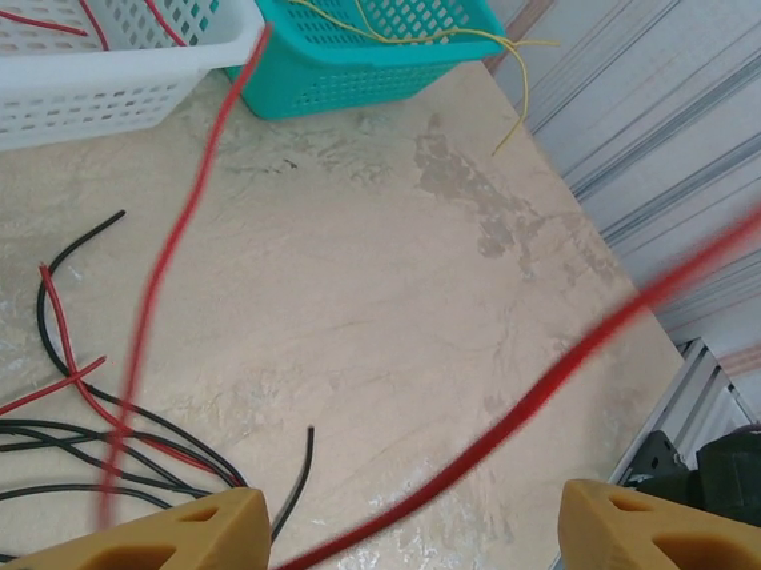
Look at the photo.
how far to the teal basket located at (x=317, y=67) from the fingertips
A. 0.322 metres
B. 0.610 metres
A
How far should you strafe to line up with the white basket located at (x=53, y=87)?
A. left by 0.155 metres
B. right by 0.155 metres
A
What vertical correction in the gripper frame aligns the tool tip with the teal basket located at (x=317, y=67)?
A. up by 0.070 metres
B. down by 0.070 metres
A
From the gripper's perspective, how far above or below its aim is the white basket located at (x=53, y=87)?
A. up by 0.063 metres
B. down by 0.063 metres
A
